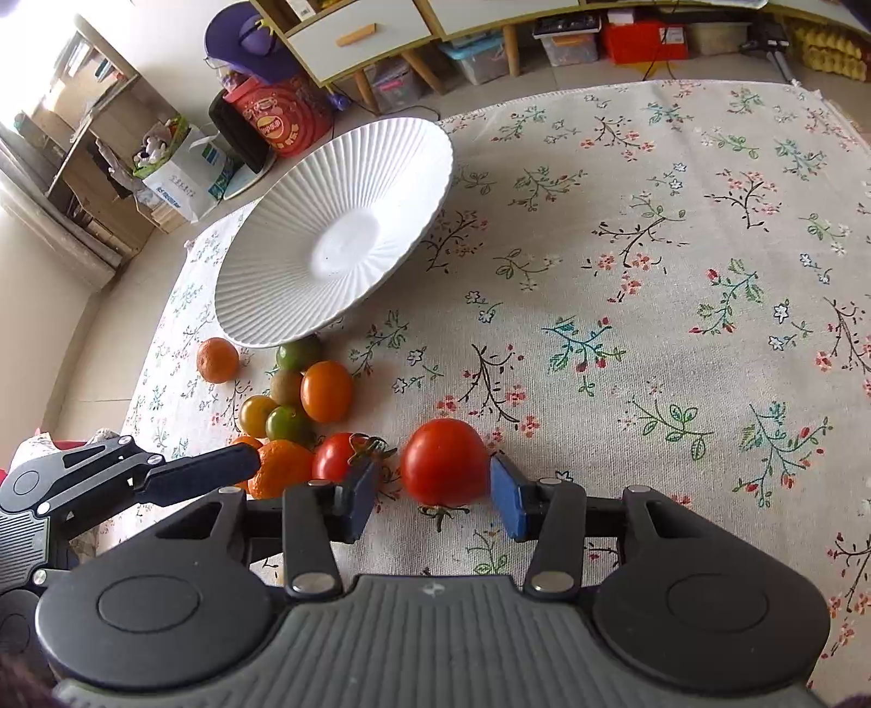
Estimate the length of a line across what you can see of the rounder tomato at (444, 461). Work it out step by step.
Actual span ≈ 3.7 cm
Edge pixels: (444, 418), (444, 506)
Span in pixels = 506 - 418 = 88 px
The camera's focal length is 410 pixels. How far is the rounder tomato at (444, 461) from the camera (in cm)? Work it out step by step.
Depth = focal length * actual span / span in pixels = 410 * 3.7 / 88 = 17.2 cm
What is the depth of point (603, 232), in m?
0.205
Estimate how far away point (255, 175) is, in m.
1.232
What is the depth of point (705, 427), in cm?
14.3
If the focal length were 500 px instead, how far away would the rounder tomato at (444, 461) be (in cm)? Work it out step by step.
Depth = focal length * actual span / span in pixels = 500 * 3.7 / 88 = 21.0 cm
